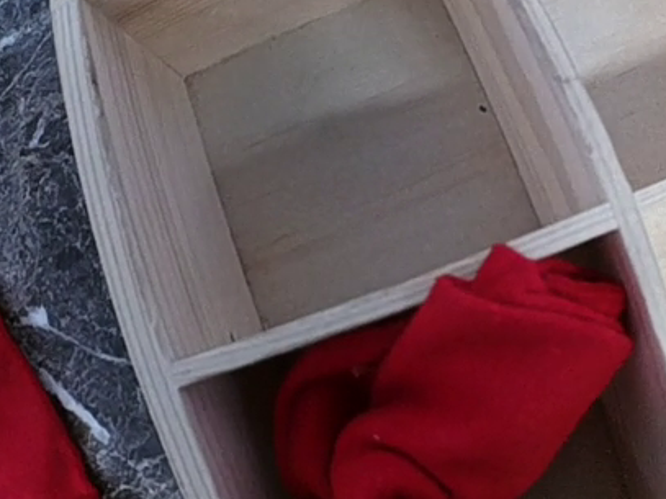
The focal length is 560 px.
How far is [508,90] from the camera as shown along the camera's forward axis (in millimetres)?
109

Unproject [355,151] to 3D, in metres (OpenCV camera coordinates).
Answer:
(0.005, -0.023, 0.133)

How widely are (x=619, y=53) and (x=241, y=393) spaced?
118 millimetres

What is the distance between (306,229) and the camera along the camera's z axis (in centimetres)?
13.4

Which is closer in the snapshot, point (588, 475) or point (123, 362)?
point (588, 475)

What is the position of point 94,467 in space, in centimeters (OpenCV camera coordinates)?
(-7.1, 6.4, 14.7)

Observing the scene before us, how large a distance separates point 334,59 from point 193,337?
0.255ft

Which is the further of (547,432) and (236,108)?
(236,108)

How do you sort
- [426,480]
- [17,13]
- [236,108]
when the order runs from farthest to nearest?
[17,13], [236,108], [426,480]

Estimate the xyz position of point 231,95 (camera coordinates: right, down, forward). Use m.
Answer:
(-0.026, -0.039, 0.139)

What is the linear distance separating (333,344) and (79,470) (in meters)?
0.10

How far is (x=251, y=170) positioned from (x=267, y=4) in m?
0.04

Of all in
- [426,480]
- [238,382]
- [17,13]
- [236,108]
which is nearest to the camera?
[426,480]

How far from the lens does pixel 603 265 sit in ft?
0.28

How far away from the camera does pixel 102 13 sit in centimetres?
10.1

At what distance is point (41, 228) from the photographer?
0.505 ft

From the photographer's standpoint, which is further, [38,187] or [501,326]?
[38,187]

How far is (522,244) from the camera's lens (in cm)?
7.7

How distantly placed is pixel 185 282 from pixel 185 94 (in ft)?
0.20

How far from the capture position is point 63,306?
0.496 ft

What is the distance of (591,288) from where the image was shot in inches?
3.09

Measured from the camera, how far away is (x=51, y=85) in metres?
0.16

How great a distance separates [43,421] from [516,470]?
0.13 meters
